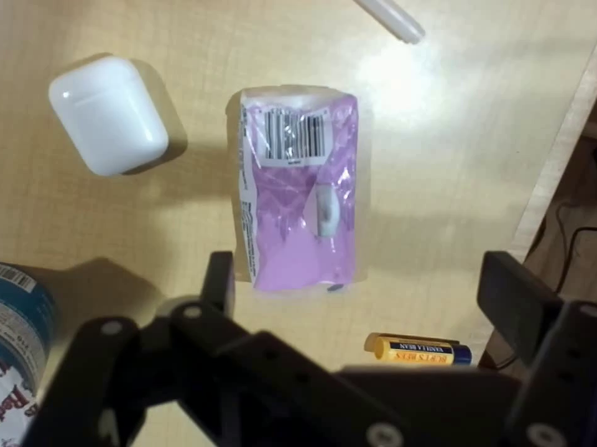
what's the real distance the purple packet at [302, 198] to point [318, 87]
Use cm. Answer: About 6.4 cm
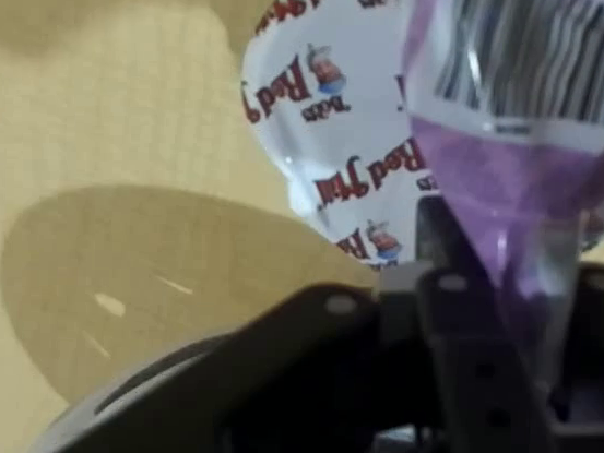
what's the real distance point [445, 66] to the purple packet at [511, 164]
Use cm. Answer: About 2.0 cm
